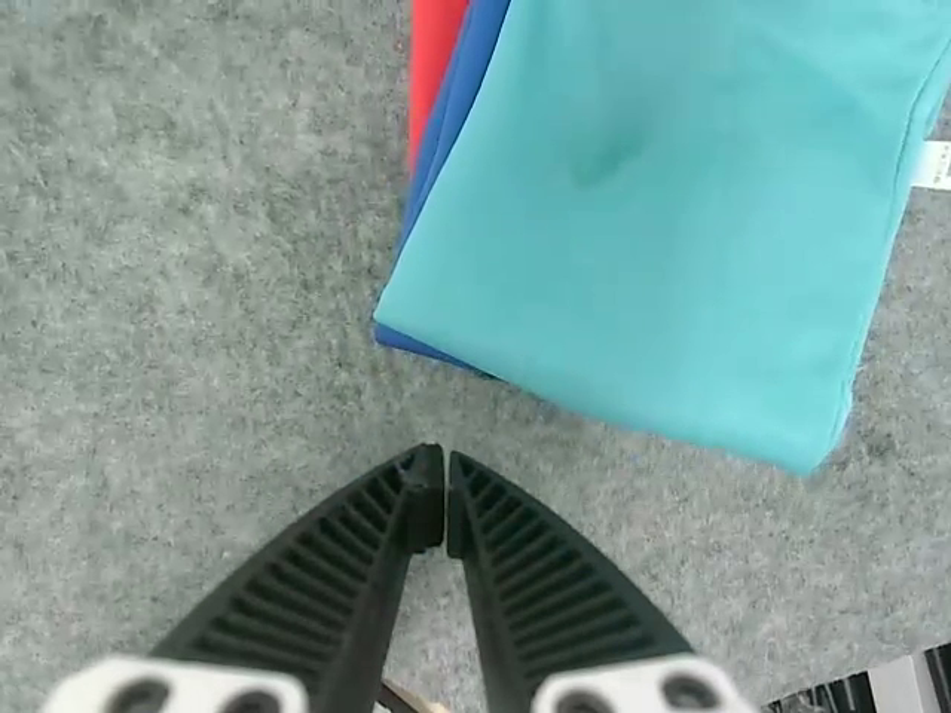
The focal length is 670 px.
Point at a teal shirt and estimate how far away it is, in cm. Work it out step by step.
Position in the image: (667, 225)
Opposite edges: (412, 111), (892, 242)
Size in the image = sqrt((892 - 412)^2 + (242 - 111)^2) = 498 px
Physical size: about 16.0 cm
Distance = focal length * physical size / size in the image = 670 * 16.0 / 498 = 21.5 cm
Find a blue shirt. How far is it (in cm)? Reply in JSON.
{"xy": [448, 132], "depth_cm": 21.9}
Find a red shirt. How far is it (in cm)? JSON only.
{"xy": [436, 60], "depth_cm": 23.7}
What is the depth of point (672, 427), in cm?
19.9
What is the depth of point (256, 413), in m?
0.26
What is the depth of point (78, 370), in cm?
25.4
